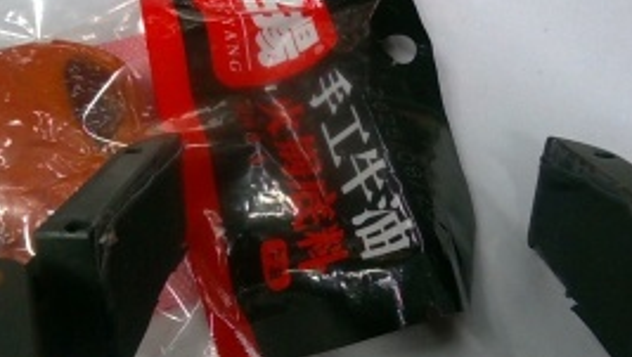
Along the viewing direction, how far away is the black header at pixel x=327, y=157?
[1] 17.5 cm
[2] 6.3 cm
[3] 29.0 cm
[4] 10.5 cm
[4] 10.5 cm
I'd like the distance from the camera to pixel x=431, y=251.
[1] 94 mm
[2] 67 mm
[1] 94 mm
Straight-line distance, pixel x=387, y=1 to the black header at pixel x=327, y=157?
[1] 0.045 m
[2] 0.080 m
[1] 0.045 m
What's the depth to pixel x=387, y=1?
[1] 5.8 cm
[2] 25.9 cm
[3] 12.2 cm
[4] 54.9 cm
[3] 12.2 cm
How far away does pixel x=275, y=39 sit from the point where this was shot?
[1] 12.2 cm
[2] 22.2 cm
[1] 12.2 cm
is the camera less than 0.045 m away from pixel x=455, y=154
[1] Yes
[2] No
[2] No
